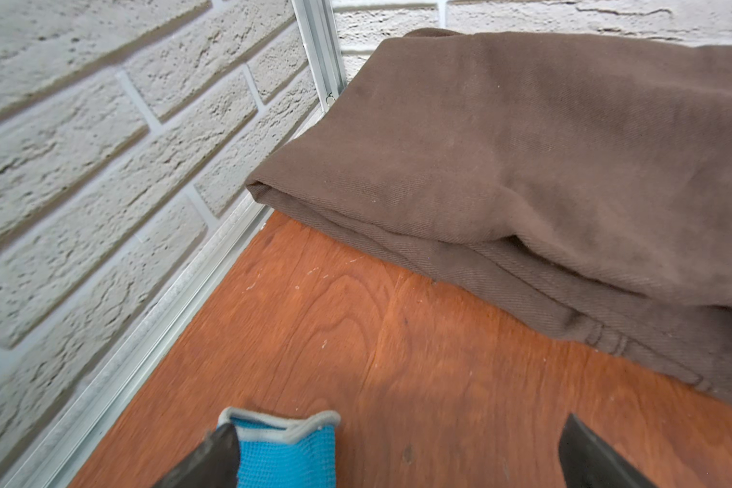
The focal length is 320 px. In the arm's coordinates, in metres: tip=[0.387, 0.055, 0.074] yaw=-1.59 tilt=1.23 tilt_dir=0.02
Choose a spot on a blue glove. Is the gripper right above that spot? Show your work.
Blue glove: pixel (286, 469)
Going straight down, the gripper lands at: (420, 475)
Error right in the picture: about -0.057 m
Error up in the picture: about 0.002 m
Picture right, in the arm's axes = (cos(yaw), sin(yaw)) = (cos(-1.59), sin(-1.59)) = (-0.019, -1.000)
Picture up, in the arm's axes = (-sin(yaw), cos(yaw)) = (1.000, -0.019)
Move = error right * picture right + error up * picture up = -0.057 * (-0.019, -1.000) + 0.002 * (1.000, -0.019) = (0.003, 0.057) m
Target = tip + move = (0.387, 0.055) + (0.003, 0.057) = (0.390, 0.112) m
Length of the move = sqrt(0.003^2 + 0.057^2) = 0.057 m
Lined up (within 0.02 m)? 0.057 >= 0.02, so no
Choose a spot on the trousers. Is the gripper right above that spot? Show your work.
Trousers: pixel (573, 161)
Going straight down, the gripper lands at: (420, 475)
Error right in the picture: about 0.107 m
Error up in the picture: about 0.150 m
Picture right, in the arm's axes = (cos(yaw), sin(yaw)) = (cos(-1.59), sin(-1.59)) = (-0.019, -1.000)
Picture up, in the arm's axes = (-sin(yaw), cos(yaw)) = (1.000, -0.019)
Move = error right * picture right + error up * picture up = 0.107 * (-0.019, -1.000) + 0.150 * (1.000, -0.019) = (0.148, -0.110) m
Target = tip + move = (0.387, 0.055) + (0.148, -0.110) = (0.535, -0.055) m
Length of the move = sqrt(0.148^2 + (-0.110)^2) = 0.184 m
Lined up (within 0.02 m)? 0.184 >= 0.02, so no
